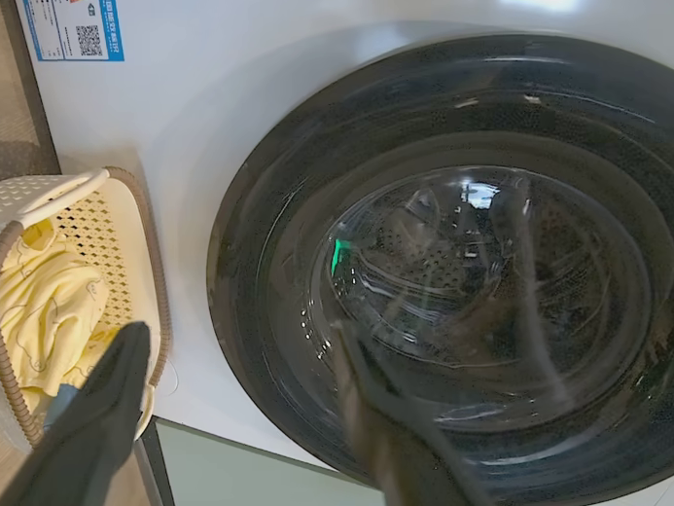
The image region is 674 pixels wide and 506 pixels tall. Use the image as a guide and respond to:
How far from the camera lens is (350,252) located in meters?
0.49

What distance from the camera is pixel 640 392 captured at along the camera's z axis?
466mm

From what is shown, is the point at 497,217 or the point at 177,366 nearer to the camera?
the point at 497,217

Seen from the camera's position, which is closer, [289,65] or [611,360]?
[289,65]

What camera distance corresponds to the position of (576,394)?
0.50 meters

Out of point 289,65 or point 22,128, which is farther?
point 22,128

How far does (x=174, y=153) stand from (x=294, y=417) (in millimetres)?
320

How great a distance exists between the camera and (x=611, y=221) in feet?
1.37

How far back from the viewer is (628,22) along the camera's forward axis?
1.117 feet

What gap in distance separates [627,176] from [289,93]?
0.26 m

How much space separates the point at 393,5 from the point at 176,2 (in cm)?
17.9

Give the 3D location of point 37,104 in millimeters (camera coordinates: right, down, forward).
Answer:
(-333, -168, 487)

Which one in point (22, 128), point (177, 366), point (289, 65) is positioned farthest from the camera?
point (177, 366)

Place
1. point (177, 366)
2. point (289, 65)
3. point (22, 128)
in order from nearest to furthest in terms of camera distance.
point (289, 65)
point (22, 128)
point (177, 366)

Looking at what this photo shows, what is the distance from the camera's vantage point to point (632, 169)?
0.38m

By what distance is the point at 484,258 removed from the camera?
0.47 metres

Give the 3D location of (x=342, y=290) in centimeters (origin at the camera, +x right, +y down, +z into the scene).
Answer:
(0.5, 4.0, 51.0)

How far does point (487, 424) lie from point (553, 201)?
0.25 metres

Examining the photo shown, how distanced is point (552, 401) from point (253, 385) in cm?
30.3

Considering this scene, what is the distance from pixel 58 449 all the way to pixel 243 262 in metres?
0.40

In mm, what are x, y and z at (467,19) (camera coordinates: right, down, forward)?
(89, -162, 357)

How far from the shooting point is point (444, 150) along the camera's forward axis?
0.40m

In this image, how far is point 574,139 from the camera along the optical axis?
37.4cm
